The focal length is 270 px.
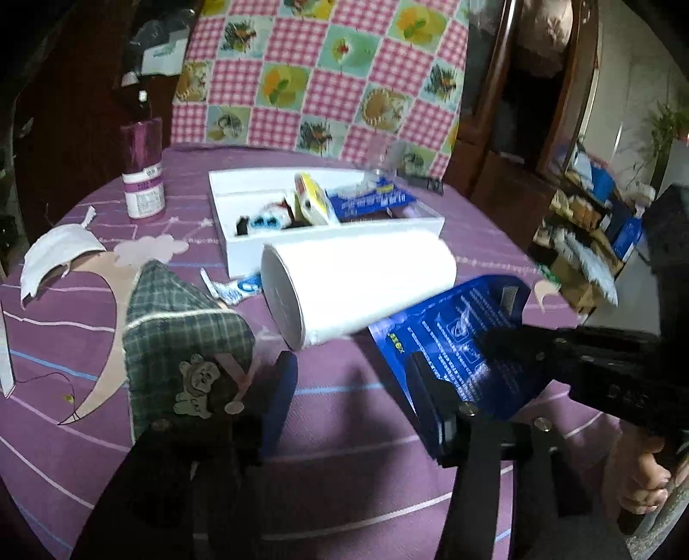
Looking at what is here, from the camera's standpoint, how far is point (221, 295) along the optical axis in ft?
0.613

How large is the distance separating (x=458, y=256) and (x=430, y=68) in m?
0.472

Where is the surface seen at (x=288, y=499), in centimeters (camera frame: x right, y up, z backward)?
(-3.2, -10.9, -10.2)

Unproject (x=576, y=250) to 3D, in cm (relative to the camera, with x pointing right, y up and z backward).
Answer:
(106.5, 18.2, -89.8)

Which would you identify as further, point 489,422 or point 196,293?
point 196,293

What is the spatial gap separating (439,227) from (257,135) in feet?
1.743

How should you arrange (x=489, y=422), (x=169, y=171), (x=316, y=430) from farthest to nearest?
(x=169, y=171)
(x=316, y=430)
(x=489, y=422)

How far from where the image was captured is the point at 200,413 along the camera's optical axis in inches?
3.85

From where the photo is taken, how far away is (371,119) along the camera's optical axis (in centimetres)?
55.1

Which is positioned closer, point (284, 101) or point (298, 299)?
point (298, 299)

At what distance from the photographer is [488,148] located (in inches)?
24.94

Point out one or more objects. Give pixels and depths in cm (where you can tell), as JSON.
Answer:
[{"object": "purple bottle", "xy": [142, 181], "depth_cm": 22.6}, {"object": "packet", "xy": [465, 328], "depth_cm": 15.8}, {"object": "green plaid pouch", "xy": [181, 328], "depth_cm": 11.0}, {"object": "small sachet", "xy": [235, 291], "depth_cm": 20.0}, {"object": "white paper roll", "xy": [358, 280], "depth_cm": 16.3}, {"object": "white face mask", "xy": [56, 254]}]

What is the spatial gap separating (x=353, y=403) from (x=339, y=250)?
0.327ft

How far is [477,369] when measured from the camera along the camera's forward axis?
142 mm

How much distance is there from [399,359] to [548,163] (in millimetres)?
684

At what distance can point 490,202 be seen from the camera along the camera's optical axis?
0.747m

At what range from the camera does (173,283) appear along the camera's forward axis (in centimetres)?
12.7

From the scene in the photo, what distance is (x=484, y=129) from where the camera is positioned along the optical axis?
59.9 cm
